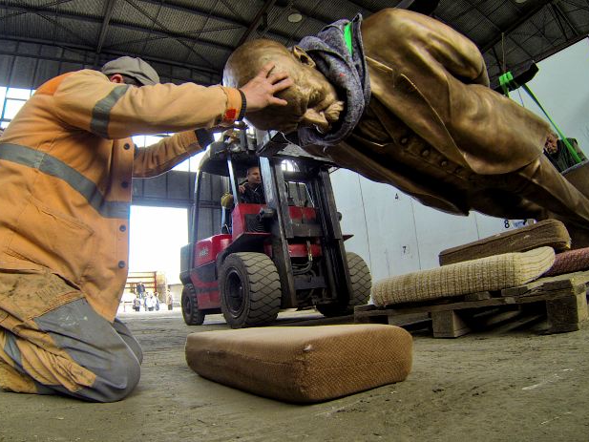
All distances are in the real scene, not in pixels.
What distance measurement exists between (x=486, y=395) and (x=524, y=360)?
1.83 feet

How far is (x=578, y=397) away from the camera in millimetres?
954

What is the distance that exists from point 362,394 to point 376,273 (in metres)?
7.59

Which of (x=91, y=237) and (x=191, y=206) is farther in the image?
(x=191, y=206)

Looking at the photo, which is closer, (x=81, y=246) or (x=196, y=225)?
(x=81, y=246)

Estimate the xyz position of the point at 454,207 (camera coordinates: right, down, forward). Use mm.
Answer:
(717, -60, 1827)

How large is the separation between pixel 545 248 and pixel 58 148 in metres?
2.60

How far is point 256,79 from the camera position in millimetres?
1210

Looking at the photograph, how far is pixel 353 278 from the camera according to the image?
4.79 meters

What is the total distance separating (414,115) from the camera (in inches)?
53.6

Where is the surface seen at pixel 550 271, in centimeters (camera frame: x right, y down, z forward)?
(178, 35, 287)

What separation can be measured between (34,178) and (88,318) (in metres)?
0.57

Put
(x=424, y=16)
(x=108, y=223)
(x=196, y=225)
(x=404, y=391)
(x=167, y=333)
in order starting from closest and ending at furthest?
(x=404, y=391) < (x=424, y=16) < (x=108, y=223) < (x=167, y=333) < (x=196, y=225)

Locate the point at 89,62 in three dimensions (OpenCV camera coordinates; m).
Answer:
(-6.86, -5.29, 13.17)

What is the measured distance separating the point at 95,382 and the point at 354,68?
1.35m

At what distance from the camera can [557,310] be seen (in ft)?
6.89

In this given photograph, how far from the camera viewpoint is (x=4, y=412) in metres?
1.17

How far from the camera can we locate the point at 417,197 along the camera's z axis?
174 centimetres

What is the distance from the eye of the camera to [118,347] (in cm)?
148

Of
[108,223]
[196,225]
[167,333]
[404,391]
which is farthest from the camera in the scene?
[196,225]

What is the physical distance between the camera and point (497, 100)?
5.40 feet

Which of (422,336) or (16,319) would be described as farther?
(422,336)

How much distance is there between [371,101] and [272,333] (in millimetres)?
869
